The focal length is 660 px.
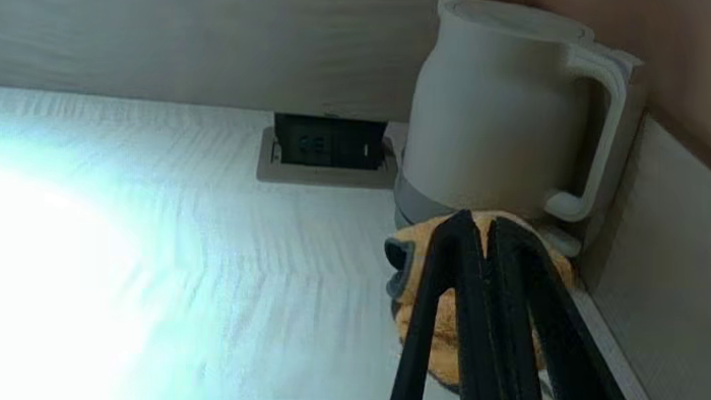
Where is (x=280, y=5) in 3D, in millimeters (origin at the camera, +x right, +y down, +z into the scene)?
(-75, -201, 724)

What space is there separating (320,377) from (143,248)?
0.187 metres

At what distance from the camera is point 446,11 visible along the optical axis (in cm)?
48.9

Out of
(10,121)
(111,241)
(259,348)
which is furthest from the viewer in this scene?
(10,121)

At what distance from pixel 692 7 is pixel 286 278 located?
1.113 feet

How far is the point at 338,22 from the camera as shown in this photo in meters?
0.733

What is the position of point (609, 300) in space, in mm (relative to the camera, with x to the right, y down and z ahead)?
(192, 75, 472)

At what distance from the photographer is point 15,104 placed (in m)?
0.729

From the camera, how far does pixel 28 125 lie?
2.236 ft

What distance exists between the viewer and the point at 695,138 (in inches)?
15.95

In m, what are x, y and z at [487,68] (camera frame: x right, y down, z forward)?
(0.093, -0.092, 0.464)

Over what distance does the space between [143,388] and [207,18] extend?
1.482 ft

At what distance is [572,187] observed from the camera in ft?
1.678

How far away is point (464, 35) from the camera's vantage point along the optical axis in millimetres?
469

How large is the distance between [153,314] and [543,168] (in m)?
0.294

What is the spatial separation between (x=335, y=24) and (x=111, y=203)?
311 mm

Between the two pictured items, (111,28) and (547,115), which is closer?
(547,115)

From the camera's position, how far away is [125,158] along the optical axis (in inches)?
25.16

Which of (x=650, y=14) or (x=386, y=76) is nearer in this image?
(x=650, y=14)

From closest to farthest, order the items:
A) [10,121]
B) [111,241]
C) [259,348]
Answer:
[259,348] → [111,241] → [10,121]

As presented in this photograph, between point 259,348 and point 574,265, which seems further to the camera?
point 574,265

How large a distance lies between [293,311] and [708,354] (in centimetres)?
27.0

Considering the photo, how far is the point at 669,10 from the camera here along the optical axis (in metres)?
0.453
